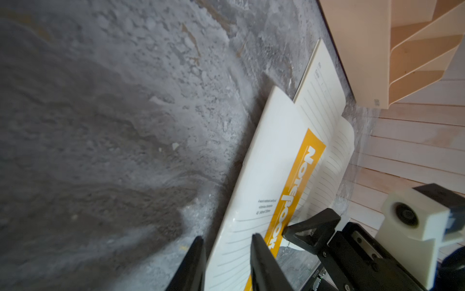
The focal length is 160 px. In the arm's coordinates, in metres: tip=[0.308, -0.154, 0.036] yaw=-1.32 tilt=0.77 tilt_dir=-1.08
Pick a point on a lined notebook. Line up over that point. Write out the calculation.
Lined notebook: pixel (301, 149)
Where the gripper would land: (207, 221)
Offset right in the image ≈ 0.122 m
Offset up in the image ≈ 0.021 m
Image right, in the arm's axes = (cos(yaw), sin(yaw)) = (cos(-1.32), sin(-1.32)) = (0.248, -0.969)
Image up, in the arm's axes = (-sin(yaw), cos(yaw)) = (0.969, 0.248)
Move = offset right × image right + offset up × image up = 0.122 × (0.248, -0.969) + 0.021 × (0.969, 0.248) = (0.051, -0.113) m
Target = tip + move = (0.308, -0.154) + (0.051, -0.113) = (0.359, -0.267) m
Length of the move = √(0.051² + (-0.113)²) = 0.124 m
Lined up before moving (within 0.02 m)? 0.124 ≥ 0.02, so no
